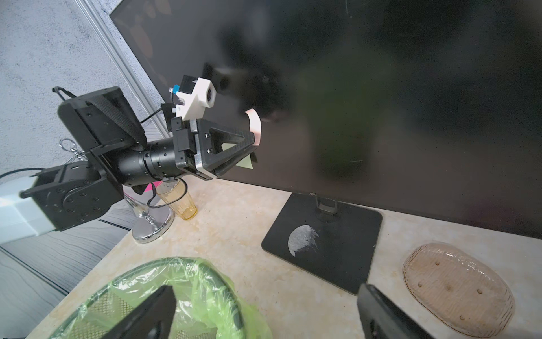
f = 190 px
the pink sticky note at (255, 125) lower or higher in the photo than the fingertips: higher
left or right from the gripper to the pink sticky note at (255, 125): left
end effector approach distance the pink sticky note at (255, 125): 9.6 inches
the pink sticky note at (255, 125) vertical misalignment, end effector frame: 0.8 inches up
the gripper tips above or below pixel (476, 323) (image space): above
